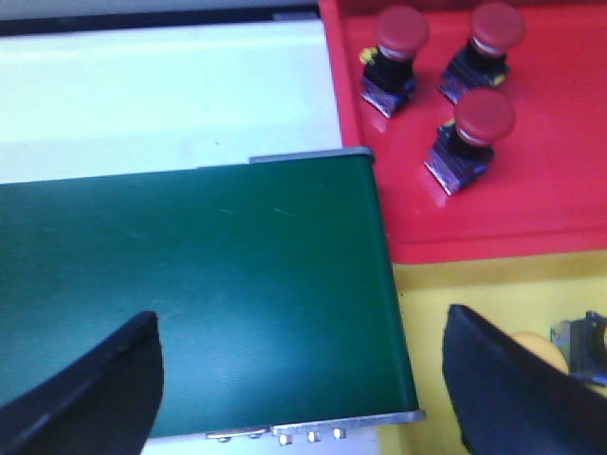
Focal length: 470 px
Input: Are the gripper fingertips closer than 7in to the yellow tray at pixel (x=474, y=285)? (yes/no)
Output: No.
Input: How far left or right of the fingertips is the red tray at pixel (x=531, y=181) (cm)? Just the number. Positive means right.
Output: 17.4
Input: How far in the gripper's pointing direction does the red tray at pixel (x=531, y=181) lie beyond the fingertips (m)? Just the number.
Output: 0.255
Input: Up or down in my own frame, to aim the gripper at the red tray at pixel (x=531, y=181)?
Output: down
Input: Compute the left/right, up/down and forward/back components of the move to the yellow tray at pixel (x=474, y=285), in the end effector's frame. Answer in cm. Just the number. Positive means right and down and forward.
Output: 11.9, 9.1, 19.7
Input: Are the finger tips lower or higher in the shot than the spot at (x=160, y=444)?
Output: Higher.
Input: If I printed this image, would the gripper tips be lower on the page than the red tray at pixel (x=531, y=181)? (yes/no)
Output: Yes.
